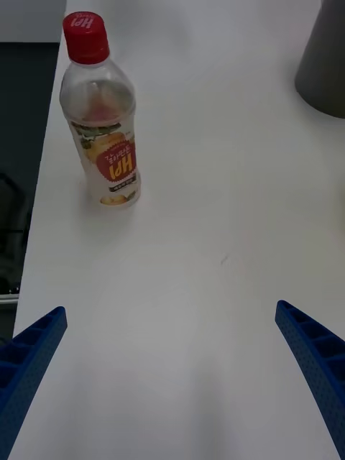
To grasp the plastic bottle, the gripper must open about 6 cm.
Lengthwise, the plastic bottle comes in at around 20 cm.
